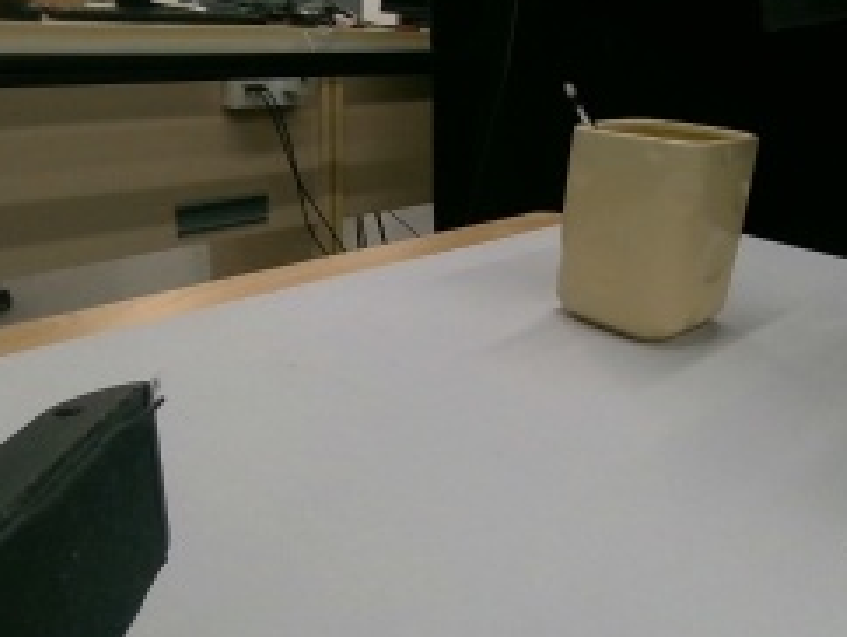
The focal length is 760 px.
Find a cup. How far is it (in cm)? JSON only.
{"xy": [659, 169], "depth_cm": 38.0}
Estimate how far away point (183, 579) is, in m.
0.237
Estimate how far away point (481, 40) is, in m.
1.369
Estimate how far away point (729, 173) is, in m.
0.394
